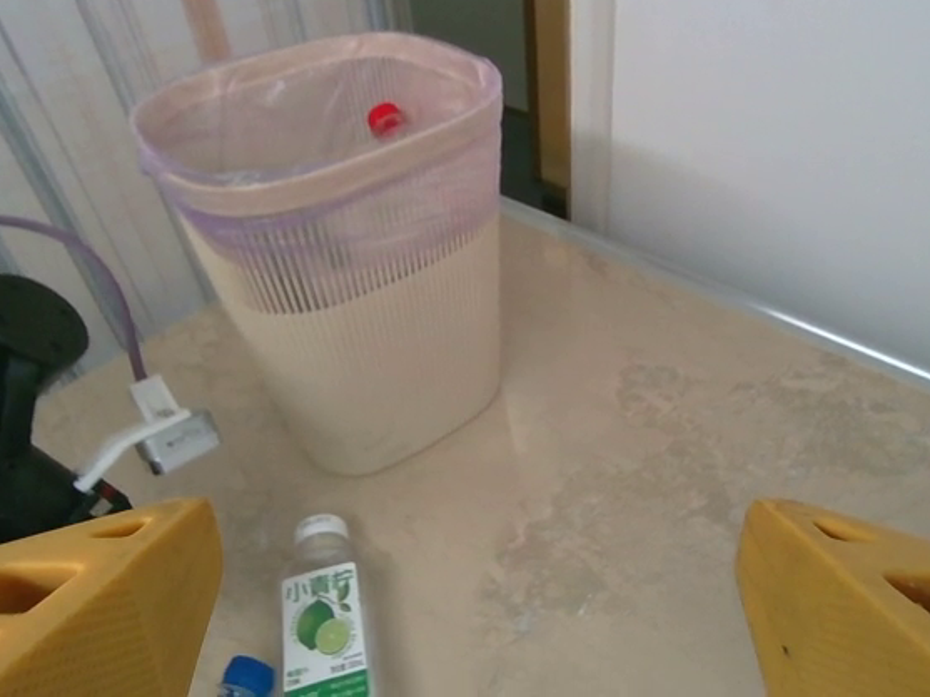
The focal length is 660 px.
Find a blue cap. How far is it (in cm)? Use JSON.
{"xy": [246, 672], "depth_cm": 41.8}
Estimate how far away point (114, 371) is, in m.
0.72
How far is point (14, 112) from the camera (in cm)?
64.4
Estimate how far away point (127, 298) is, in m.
0.80
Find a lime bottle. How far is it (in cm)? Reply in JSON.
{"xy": [328, 634], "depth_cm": 43.1}
